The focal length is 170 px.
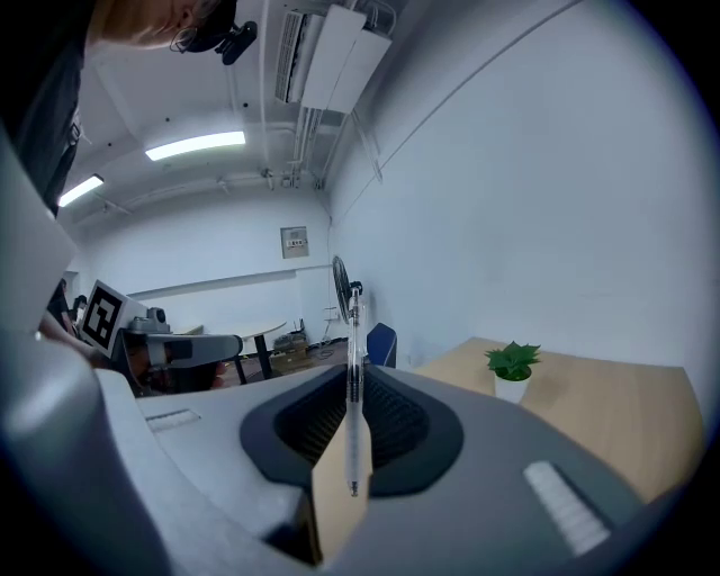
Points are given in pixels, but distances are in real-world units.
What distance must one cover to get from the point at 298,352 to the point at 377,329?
188.1 centimetres

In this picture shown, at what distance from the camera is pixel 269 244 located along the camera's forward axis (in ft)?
8.826

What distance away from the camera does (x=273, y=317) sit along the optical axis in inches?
107.57

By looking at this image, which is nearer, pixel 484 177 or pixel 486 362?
pixel 486 362

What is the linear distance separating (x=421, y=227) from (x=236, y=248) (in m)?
2.826

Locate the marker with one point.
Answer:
(354, 381)

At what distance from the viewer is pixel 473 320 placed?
0.818 m

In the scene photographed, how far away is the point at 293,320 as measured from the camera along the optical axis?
284.1 centimetres

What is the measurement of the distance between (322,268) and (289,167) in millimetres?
1832

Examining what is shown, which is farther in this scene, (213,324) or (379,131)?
(213,324)

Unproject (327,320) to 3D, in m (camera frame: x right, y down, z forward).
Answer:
(-0.518, 0.666, 3.043)

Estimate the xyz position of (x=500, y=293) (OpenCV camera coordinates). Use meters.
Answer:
(0.680, 0.045, 0.666)

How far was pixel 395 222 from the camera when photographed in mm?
1349

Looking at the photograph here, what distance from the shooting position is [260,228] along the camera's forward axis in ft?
8.634

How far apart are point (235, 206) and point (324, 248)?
69.53 inches

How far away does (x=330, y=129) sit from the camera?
1.784 m

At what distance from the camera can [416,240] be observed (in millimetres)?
1157

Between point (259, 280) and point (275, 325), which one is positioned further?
point (259, 280)
